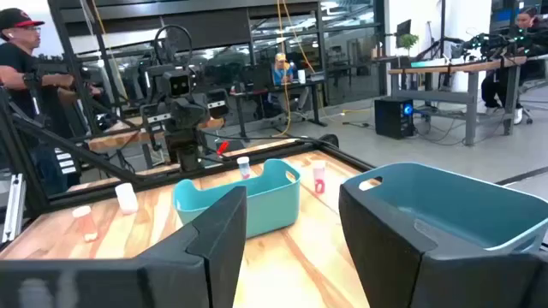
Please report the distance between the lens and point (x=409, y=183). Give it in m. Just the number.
0.43
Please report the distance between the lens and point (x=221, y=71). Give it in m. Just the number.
4.32
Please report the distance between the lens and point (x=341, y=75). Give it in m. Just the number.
4.87
